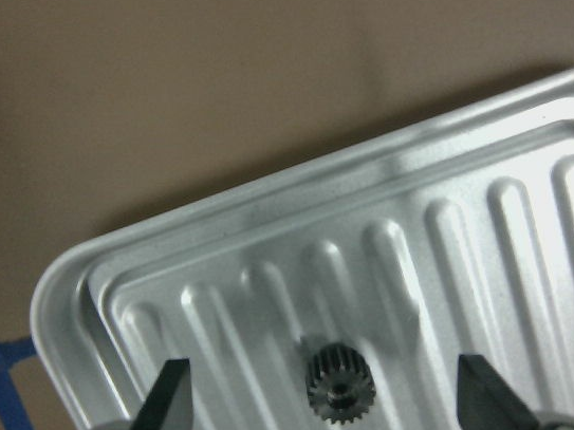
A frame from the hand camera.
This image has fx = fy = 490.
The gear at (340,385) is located 1 centimeter from the end effector's fingertips.
